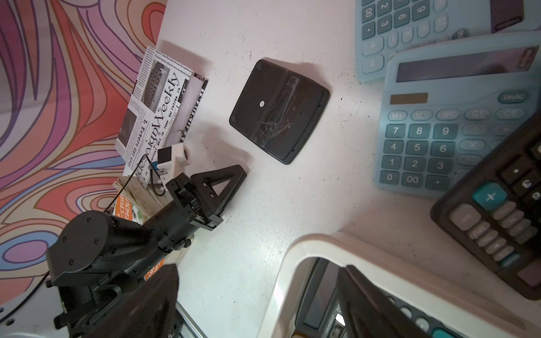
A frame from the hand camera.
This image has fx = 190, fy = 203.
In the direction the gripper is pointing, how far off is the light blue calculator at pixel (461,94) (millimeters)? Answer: 143
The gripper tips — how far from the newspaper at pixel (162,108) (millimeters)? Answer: 404
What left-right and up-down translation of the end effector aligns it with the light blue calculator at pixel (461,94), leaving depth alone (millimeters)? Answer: 202 right, 65 up
